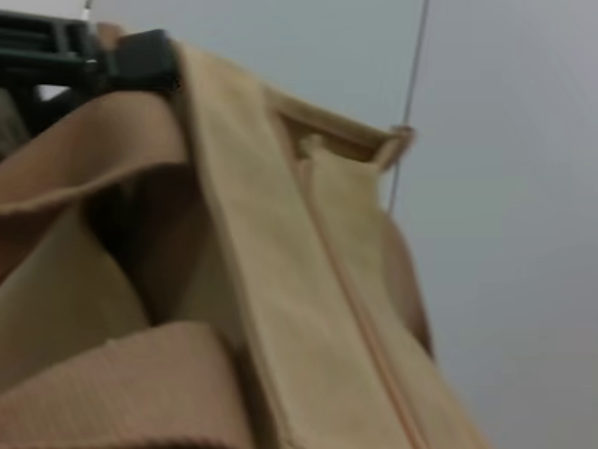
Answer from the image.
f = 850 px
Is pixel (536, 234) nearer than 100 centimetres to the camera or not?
yes
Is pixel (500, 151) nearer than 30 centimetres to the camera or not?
no
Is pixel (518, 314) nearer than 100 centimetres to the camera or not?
yes
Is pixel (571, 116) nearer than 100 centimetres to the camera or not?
yes
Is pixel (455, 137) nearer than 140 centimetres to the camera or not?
yes
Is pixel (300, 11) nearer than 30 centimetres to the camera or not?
no
